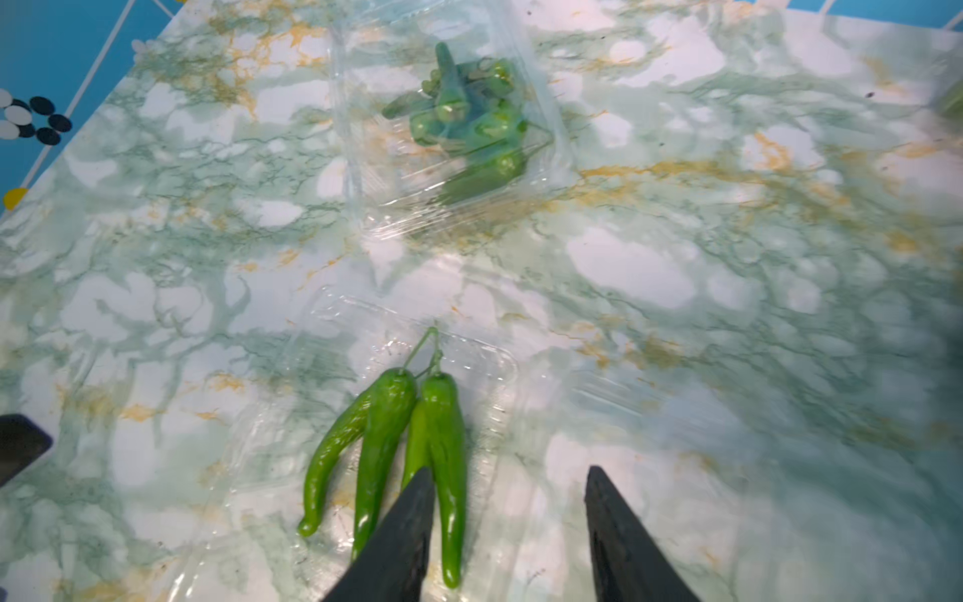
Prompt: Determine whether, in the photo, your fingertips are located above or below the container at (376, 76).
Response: Below

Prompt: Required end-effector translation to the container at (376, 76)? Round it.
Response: 5 inches to the left / 5 inches up / 12 inches forward

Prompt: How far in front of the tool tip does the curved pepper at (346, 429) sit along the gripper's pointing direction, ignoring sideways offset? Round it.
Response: 3 inches

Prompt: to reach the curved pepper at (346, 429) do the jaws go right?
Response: No

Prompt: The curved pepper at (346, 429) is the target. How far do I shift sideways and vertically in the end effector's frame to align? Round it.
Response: 4 inches to the left / 3 inches down

